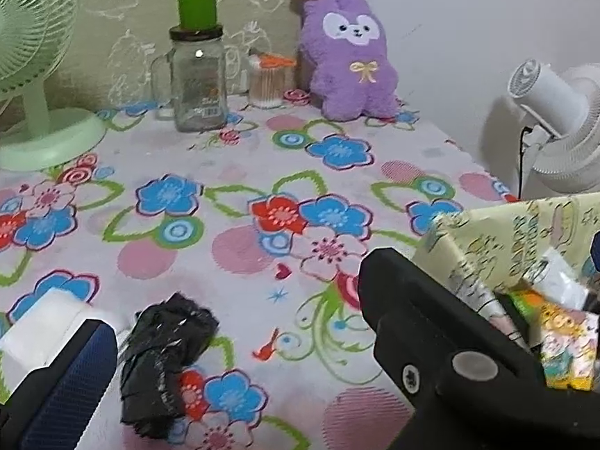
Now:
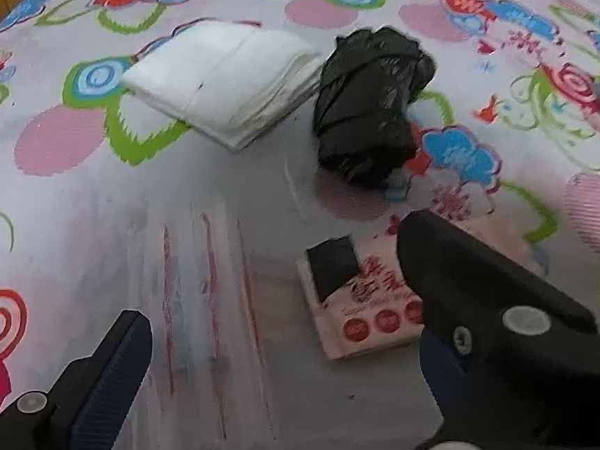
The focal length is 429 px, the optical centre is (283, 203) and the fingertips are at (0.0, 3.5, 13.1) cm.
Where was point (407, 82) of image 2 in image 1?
[178, 360]
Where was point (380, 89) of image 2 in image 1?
[154, 374]
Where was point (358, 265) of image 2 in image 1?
out of view
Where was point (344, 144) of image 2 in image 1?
[131, 414]
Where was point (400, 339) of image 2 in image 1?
out of view
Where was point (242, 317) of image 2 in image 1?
out of view
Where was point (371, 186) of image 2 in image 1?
[157, 437]
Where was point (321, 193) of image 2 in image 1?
[127, 441]
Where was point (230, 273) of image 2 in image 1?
out of view
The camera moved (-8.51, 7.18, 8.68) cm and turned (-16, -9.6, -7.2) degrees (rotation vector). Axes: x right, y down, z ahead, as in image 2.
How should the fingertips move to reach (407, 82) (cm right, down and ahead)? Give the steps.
Match in image 1: (178, 360)
Lens distortion: too large to triangulate
Estimated depth: about 18.3 cm
Right of the camera: about 5.6 cm
Down from the camera: about -5.5 cm
From the fingertips = (right, down, depth) - fingertips = (5.6, -5.5, 18.3) - (0.0, 3.5, 13.1) = (5.6, -9.0, 5.2) cm
Would the fingertips close on that exact spot? no
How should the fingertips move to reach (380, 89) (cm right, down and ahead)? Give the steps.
Match in image 1: (154, 374)
Lens distortion: too large to triangulate
Estimated depth: about 17.5 cm
Right of the camera: about 4.2 cm
Down from the camera: about -4.9 cm
From the fingertips = (right, down, depth) - fingertips = (4.2, -4.9, 17.5) - (0.0, 3.5, 13.1) = (4.2, -8.4, 4.4) cm
Would the fingertips close on that exact spot? no
